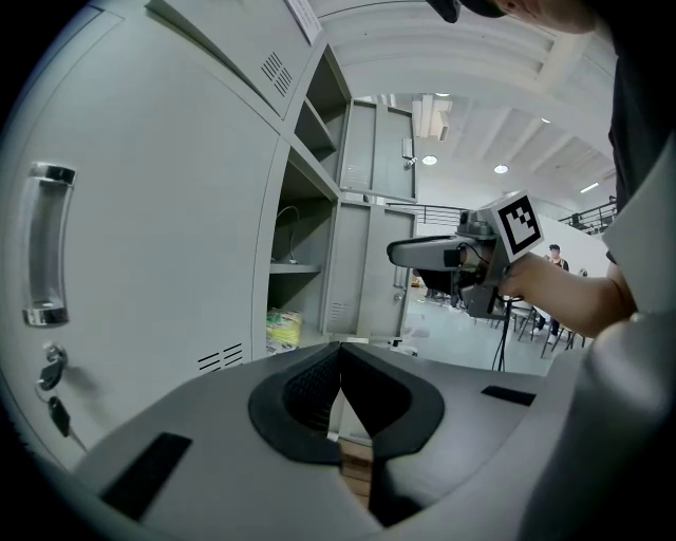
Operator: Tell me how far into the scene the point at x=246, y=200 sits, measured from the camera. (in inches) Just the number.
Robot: 7.1
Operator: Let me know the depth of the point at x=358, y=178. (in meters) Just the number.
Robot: 0.473
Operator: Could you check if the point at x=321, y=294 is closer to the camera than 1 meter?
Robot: Yep
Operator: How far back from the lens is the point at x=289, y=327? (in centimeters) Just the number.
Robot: 40.6
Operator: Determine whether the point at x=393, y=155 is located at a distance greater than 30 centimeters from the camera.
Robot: Yep
